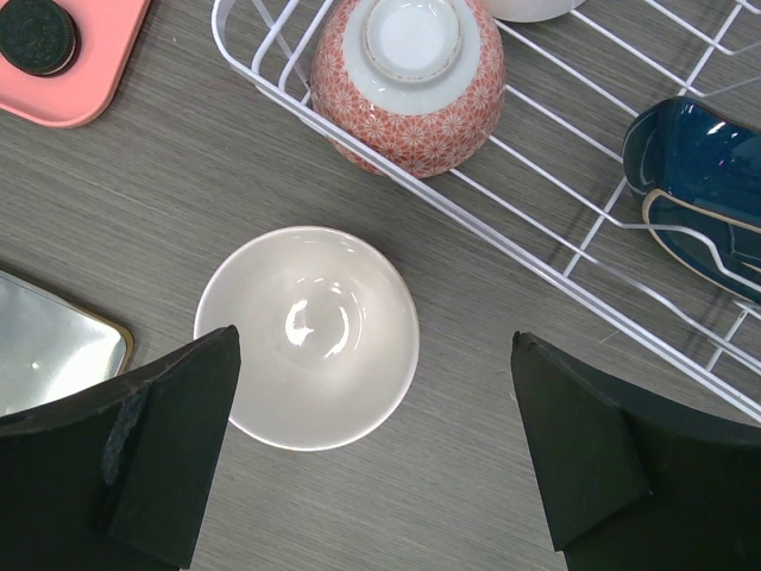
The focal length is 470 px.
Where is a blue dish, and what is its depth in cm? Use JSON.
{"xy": [691, 161], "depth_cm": 19.3}
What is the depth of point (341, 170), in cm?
30.0
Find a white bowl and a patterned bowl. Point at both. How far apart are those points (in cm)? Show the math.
White bowl: pixel (321, 308), depth ≈ 29.4 cm
Patterned bowl: pixel (408, 74), depth ≈ 22.6 cm
Gap in the image plane ≈ 12.8 cm
Depth gap = 29.4 − 22.6 = 6.8 cm
Straight-line distance = √(gap in the image plane² + depth gap²) = √(12.8² + 6.8²) = 14.5 cm
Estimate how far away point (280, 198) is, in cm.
30.0
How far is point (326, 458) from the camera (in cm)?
30.7
